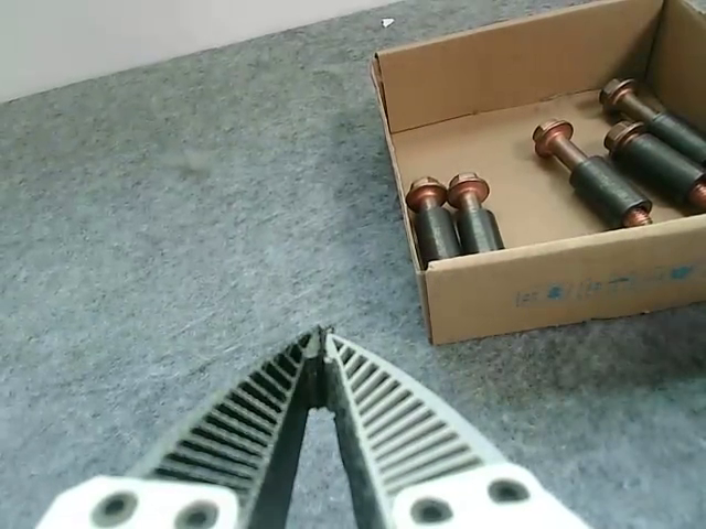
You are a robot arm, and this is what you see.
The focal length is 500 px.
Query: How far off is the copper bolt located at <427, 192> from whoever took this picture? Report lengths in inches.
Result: 9.6 inches
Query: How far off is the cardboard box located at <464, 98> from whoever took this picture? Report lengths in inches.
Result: 11.2 inches
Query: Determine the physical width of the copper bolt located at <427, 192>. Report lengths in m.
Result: 0.019 metres
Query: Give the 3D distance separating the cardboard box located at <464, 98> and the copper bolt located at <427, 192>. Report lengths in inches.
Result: 3.1 inches
